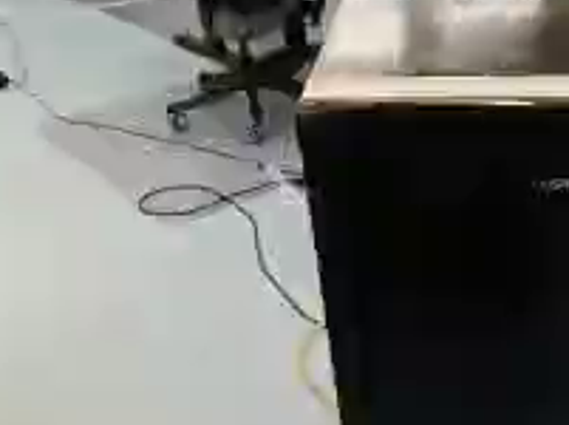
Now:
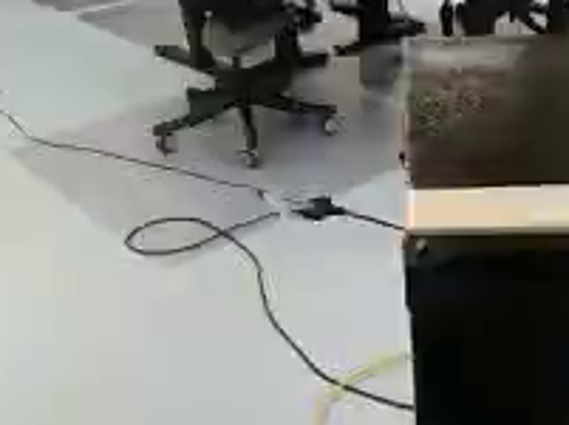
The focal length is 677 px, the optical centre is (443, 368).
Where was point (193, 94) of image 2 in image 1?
[205, 78]
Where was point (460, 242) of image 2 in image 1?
[335, 106]
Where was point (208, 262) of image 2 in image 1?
[210, 223]
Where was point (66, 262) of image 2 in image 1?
[85, 221]
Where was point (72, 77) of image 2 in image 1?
[96, 64]
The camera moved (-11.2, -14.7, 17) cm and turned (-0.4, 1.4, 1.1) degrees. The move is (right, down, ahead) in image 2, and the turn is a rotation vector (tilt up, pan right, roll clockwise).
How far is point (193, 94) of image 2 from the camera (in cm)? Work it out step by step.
Match in image 1: (205, 78)
Lens distortion: small
With the camera's turn undone = (205, 78) rotated by (0.4, -1.4, -1.1) degrees = (180, 75)
Disparity in y = 75 - 94 = -19 px
Pixels from centre = 75 - 368 = -293 px
Depth = (focal length * move down - pixels from centre * move ahead) / disparity = (677 * (-14.7) - (-293) * 17) / (-19) = (-9951.9 - (-4981)) / (-19) = -4970.9 / (-19) = 261.6 cm
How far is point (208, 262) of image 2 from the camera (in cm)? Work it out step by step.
Match in image 1: (210, 223)
Lens distortion: small
With the camera's turn undone = (210, 223) rotated by (0.4, -1.4, -1.1) degrees = (188, 221)
Disparity in y = 221 - 262 = -41 px
Pixels from centre = 221 - 368 = -147 px
Depth = (focal length * move down - pixels from centre * move ahead) / disparity = (677 * (-14.7) - (-147) * 17) / (-41) = (-9951.9 - (-2499)) / (-41) = -7452.9 / (-41) = 181.8 cm
